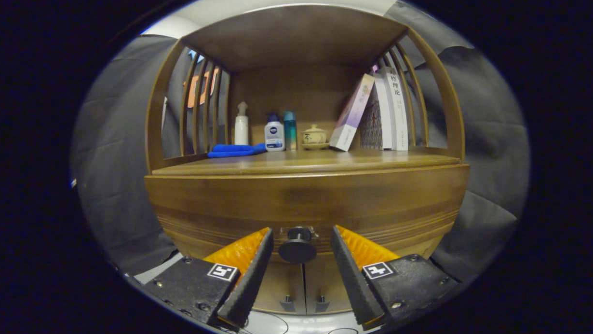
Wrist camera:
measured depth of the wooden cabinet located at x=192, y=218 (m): 0.175
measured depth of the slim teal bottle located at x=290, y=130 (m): 0.475
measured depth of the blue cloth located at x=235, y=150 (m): 0.378
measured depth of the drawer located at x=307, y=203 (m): 0.158
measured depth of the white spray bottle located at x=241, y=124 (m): 0.459
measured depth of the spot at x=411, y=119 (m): 0.278
